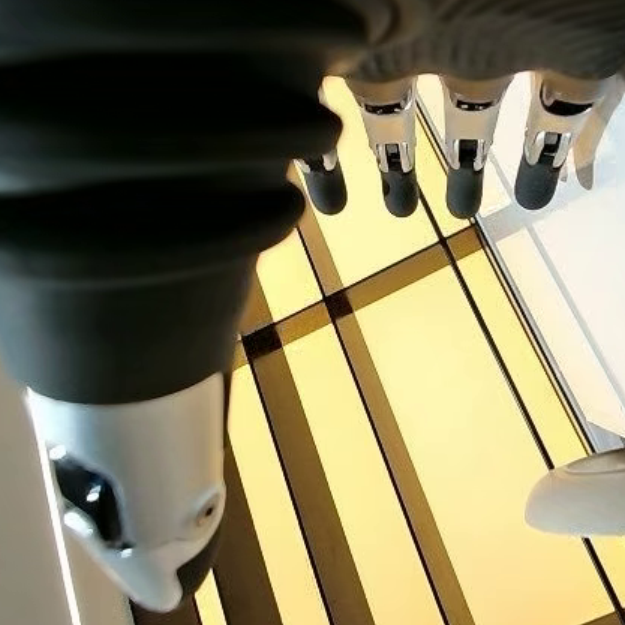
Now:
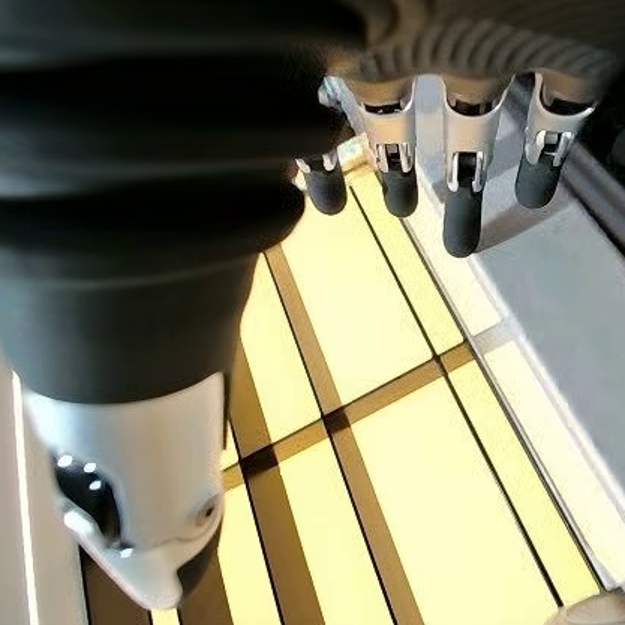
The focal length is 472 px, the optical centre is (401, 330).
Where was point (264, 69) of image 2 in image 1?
on the gripper
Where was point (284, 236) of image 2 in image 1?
on the gripper
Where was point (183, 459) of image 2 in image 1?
on the gripper
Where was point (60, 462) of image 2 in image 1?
on the gripper
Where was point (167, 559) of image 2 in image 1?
on the gripper
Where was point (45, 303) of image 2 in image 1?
on the gripper
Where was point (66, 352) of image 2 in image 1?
on the gripper
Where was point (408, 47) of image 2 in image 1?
on the gripper
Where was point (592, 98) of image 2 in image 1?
on the gripper
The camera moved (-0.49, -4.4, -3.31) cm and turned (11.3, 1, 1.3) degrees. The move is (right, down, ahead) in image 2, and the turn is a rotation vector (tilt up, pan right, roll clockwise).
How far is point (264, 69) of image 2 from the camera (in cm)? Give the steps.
In image 1: it moves with the camera, so can't triangulate
Depth ≈ 5.3 cm
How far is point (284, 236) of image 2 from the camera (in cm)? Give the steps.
In image 1: it moves with the camera, so can't triangulate
Depth ≈ 6.4 cm
